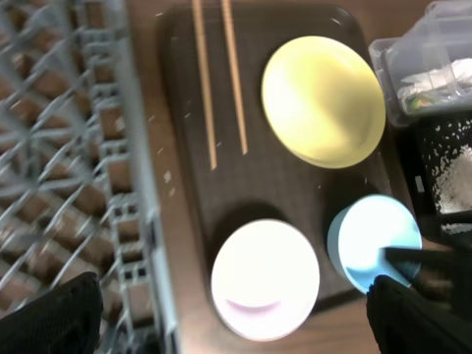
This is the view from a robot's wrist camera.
Sliding the light blue bowl at (375, 225) straight sideways out of the frame, which way is the shorter trip, left or right?
right
Because of the light blue bowl at (375, 225), which side of the frame is the safe lane, left or right?
left
